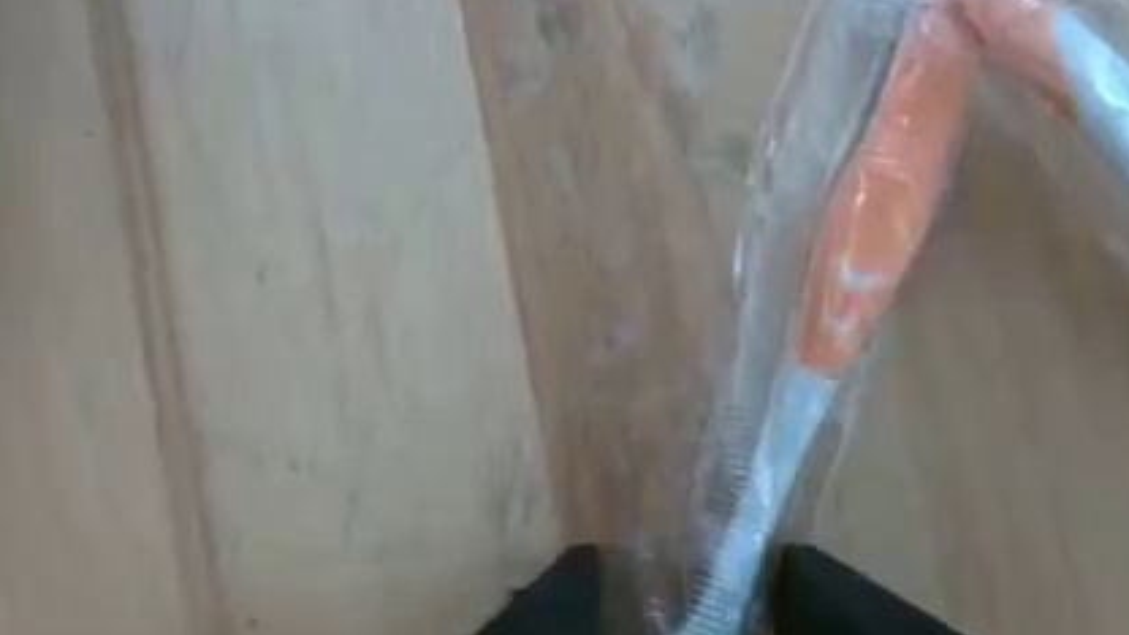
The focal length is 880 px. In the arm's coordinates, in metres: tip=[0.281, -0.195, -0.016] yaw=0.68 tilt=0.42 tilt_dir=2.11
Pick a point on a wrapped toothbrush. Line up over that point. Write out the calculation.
Wrapped toothbrush: pixel (777, 440)
Spot straight below the gripper: (688, 574)
Error right in the image ≈ 0.009 m
Error up in the image ≈ 0.016 m
Image right, in the arm's axes = (cos(yaw), sin(yaw)) = (cos(0.68), sin(0.68)) = (0.778, 0.629)
Image up, in the arm's axes = (-sin(yaw), cos(yaw)) = (-0.629, 0.778)
Move = error right × image right + error up × image up = 0.009 × (0.778, 0.629) + 0.016 × (-0.629, 0.778) = (-0.003, 0.018) m
Target = tip + move = (0.281, -0.195) + (-0.003, 0.018) = (0.278, -0.177) m
Length of the move = √((-0.003)² + 0.018²) = 0.018 m
Lined up before the move (within 0.02 m)? 0.018 < 0.02, so yes
